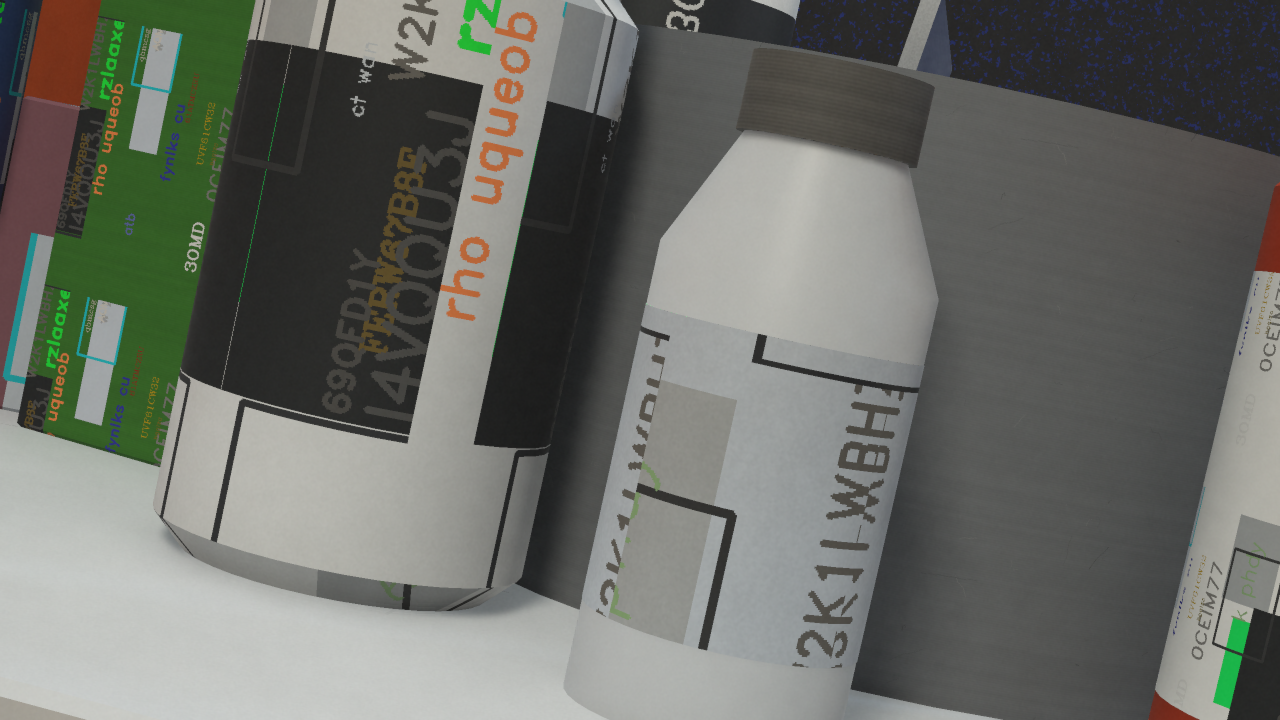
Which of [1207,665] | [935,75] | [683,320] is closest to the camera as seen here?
[683,320]

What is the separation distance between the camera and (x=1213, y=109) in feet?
10.704

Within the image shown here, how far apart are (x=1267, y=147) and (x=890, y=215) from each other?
122.90 inches

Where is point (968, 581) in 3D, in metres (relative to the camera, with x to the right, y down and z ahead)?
(0.061, 0.041, 0.395)

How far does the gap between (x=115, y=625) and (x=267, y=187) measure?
0.287ft

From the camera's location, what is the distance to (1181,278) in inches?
15.62

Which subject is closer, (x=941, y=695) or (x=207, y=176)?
(x=941, y=695)

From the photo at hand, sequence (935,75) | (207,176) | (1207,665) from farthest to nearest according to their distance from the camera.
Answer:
(207,176) > (935,75) > (1207,665)

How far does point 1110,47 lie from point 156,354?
2893 millimetres

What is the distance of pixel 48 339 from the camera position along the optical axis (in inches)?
19.23

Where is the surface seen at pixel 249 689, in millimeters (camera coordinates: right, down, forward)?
(-56, 47, 303)

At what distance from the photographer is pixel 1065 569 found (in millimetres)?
399

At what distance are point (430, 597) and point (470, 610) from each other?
0.051ft

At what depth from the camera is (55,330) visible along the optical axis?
488 millimetres

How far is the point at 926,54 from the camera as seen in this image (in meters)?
0.918

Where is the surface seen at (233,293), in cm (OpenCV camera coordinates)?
(-7.2, -1.2, 37.6)

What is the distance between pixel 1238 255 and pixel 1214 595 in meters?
0.074

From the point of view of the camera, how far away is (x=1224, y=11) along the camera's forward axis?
324.8cm

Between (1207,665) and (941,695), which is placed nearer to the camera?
(1207,665)

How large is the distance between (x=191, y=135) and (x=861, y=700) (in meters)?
0.201

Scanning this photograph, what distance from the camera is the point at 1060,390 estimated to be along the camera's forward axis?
393mm

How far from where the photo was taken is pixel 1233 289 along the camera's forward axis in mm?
402

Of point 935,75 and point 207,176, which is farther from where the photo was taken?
point 207,176
